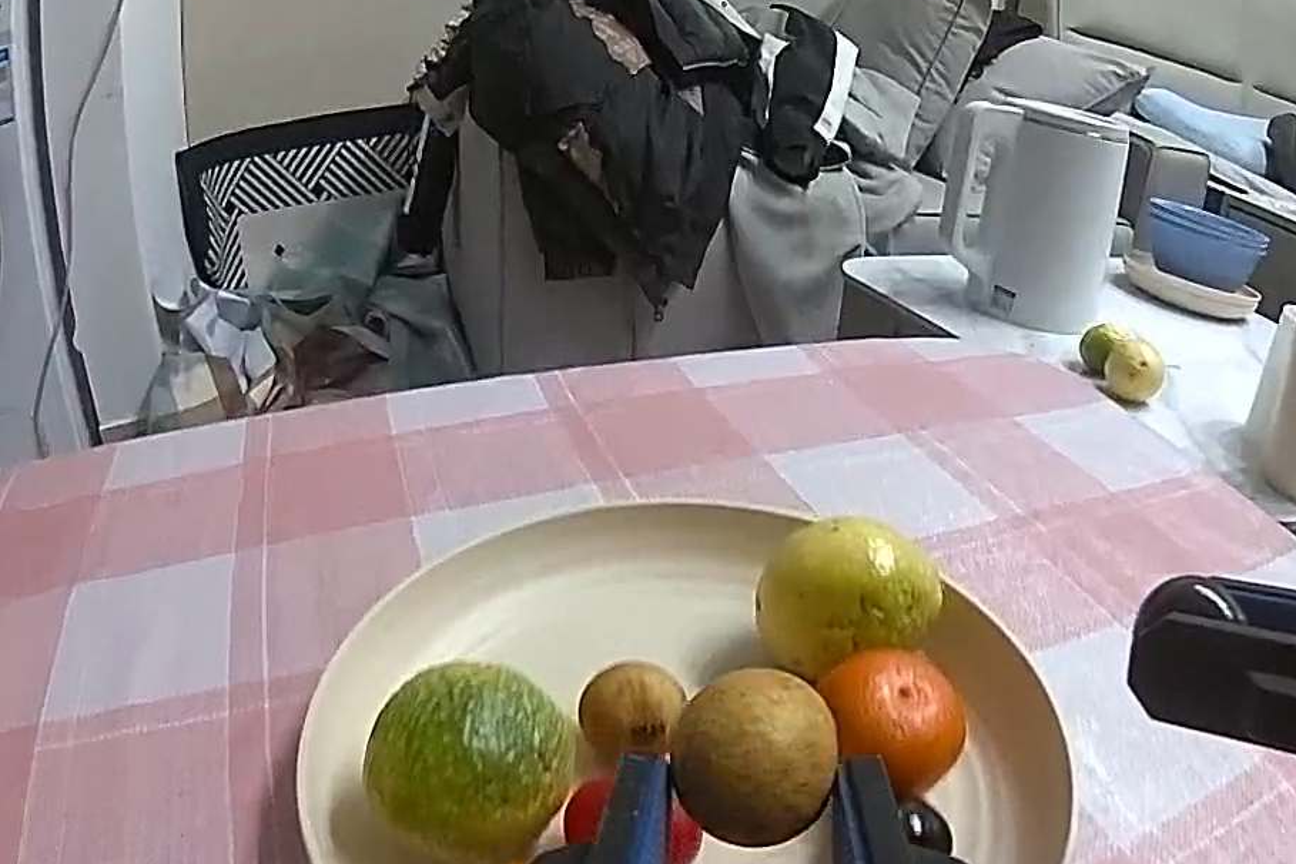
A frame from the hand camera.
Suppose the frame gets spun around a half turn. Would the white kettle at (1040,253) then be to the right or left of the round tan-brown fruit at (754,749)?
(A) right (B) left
(B) left

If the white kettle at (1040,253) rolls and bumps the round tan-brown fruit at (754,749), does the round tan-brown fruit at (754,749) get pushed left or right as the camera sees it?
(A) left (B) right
(A) left

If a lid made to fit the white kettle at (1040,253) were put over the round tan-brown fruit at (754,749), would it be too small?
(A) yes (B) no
(B) no

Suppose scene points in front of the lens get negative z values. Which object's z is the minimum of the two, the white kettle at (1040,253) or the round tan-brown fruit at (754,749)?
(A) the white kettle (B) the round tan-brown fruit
(A) the white kettle

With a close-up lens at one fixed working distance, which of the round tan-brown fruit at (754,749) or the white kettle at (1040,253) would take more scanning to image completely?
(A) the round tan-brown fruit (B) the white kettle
(B) the white kettle

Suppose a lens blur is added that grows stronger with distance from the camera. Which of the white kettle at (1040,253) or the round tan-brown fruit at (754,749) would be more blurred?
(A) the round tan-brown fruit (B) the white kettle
(B) the white kettle

